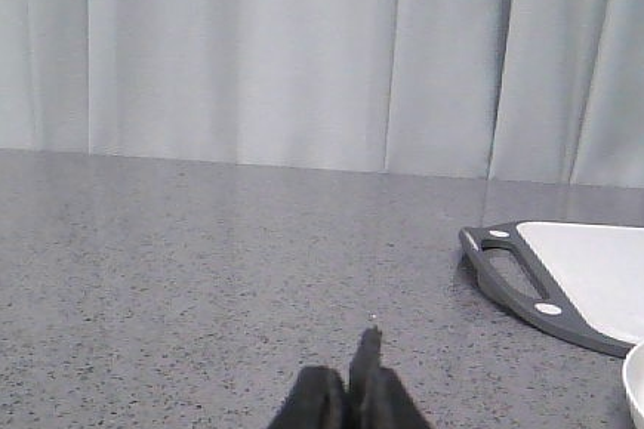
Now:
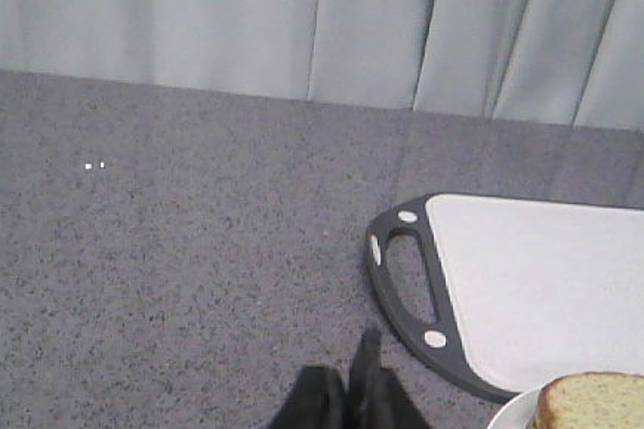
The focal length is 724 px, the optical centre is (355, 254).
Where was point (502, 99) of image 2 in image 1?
[579, 165]
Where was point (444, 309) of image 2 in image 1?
[554, 290]
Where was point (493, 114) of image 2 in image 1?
[571, 179]
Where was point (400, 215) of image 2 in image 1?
[491, 232]
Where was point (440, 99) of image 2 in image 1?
[515, 167]
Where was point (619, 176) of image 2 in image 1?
out of view
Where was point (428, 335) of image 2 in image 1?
[541, 306]
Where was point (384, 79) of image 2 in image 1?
[458, 148]
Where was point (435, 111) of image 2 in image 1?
[512, 179]
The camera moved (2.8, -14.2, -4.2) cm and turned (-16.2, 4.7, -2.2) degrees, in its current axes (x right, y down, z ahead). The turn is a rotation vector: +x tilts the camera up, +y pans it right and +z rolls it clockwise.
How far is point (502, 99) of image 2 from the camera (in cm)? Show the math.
Same point in image 1: (579, 165)
Lens distortion: small
Corrected for the turn = (579, 165) rotated by (16.2, -4.7, 2.2) degrees = (537, -43)
Shift in y = -43 - 99 = -142 px
Pixels from centre = -43 - 254 = -297 px
Depth = (focal length * move down - pixels from centre * move ahead) / shift = (724 * (-14.2) - (-297) * (-4.2)) / (-142) = (-10280.8 - 1247.4) / (-142) = -11528.2 / (-142) = 81.2 cm
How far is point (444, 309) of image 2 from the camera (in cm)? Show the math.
Same point in image 1: (554, 290)
Lens distortion: small
Corrected for the turn = (554, 290) rotated by (16.2, -4.7, 2.2) degrees = (498, 90)
Shift in y = 90 - 309 = -219 px
Pixels from centre = 90 - 254 = -164 px
Depth = (focal length * move down - pixels from centre * move ahead) / shift = (724 * (-14.2) - (-164) * (-4.2)) / (-219) = (-10280.8 - 688.8) / (-219) = -10969.6 / (-219) = 50.1 cm
